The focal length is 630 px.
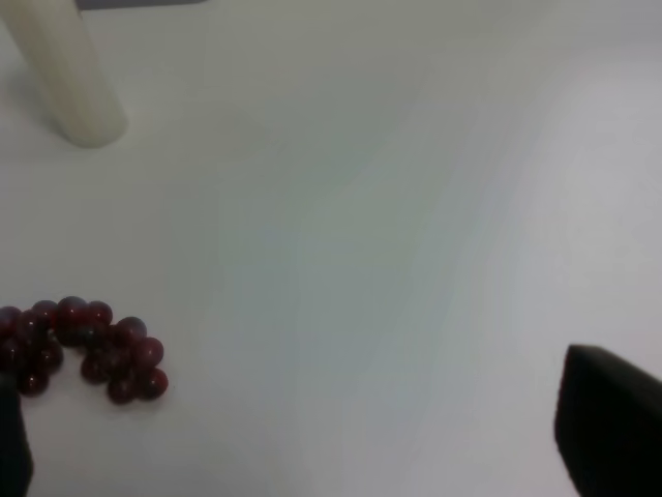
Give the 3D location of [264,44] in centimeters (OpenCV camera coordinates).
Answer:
(-6.3, -18.9, 55.3)

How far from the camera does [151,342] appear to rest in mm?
373

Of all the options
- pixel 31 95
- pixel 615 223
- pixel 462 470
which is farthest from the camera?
pixel 31 95

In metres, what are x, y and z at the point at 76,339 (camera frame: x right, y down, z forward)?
(-0.156, 0.046, 0.381)

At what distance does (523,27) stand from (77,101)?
363mm

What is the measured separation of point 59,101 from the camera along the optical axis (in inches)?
18.11

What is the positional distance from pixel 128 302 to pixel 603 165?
0.341 meters

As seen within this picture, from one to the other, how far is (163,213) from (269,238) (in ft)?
0.270

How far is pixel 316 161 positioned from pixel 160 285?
0.146m

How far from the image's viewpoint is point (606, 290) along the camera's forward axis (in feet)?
1.311

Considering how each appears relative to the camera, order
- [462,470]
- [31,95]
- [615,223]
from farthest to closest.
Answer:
[31,95] → [615,223] → [462,470]

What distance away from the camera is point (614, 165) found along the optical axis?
453 mm

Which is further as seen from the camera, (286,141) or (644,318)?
(286,141)

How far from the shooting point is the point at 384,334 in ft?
1.290

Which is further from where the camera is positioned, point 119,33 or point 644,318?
point 119,33

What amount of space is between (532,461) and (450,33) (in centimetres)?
36.0

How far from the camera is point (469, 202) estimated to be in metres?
0.444

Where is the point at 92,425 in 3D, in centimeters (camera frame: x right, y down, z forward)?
(-14.3, 9.6, 37.5)

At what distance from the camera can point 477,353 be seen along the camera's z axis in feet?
1.255

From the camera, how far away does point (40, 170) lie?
19.31 inches

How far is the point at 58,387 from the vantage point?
38.9 cm

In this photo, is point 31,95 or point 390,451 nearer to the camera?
point 390,451

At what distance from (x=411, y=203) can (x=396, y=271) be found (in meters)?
0.058
